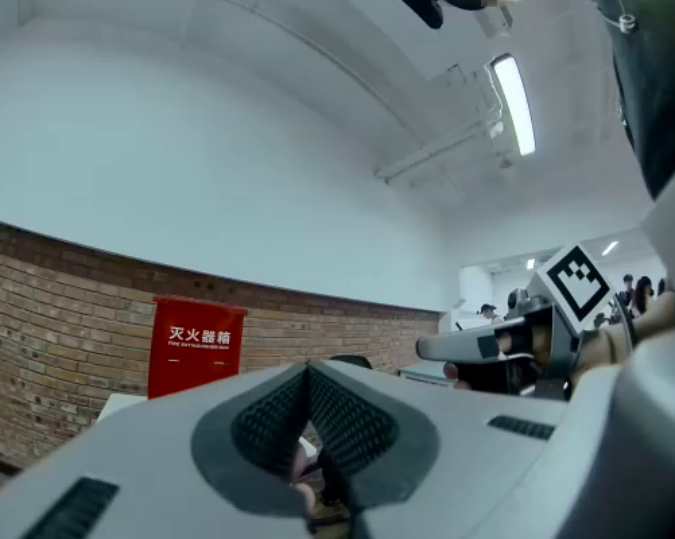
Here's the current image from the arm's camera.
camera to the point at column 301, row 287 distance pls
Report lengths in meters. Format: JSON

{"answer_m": 1.26}

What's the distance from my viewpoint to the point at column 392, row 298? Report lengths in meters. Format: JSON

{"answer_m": 1.97}

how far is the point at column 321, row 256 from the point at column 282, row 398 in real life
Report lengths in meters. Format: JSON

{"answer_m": 1.33}

